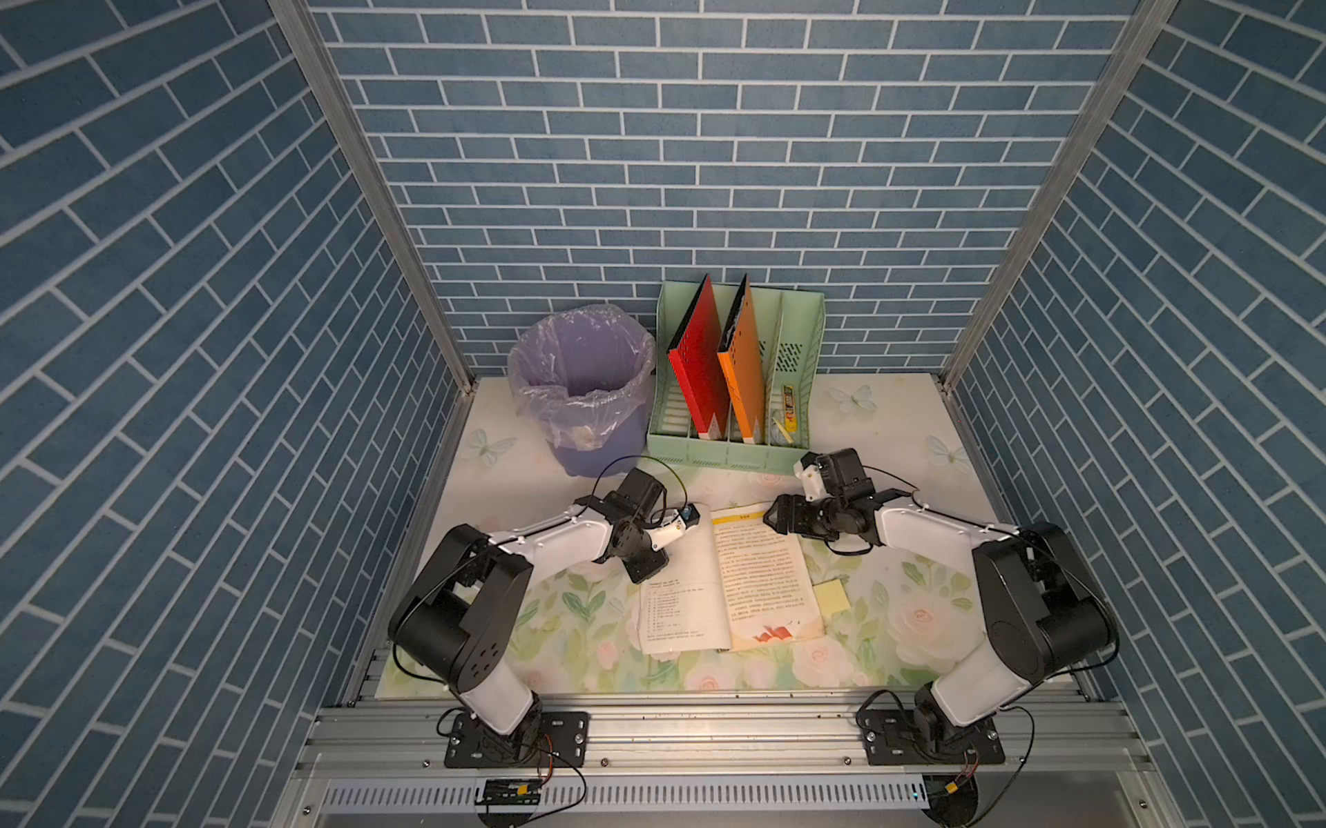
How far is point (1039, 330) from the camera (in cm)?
97.3
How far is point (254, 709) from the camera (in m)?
0.660
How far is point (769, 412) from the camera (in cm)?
111.8
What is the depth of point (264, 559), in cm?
67.0
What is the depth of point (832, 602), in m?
0.875
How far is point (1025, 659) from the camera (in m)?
0.467
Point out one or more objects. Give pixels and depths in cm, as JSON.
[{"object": "purple trash bin", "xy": [581, 377], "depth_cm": 104.0}, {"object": "orange folder", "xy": [738, 349], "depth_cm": 87.9}, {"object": "aluminium rail frame", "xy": [1070, 772], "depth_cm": 77.3}, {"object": "red folder", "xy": [698, 357], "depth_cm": 87.3}, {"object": "pens in organizer", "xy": [790, 424], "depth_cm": 112.8}]
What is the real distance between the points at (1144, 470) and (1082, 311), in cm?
28.3
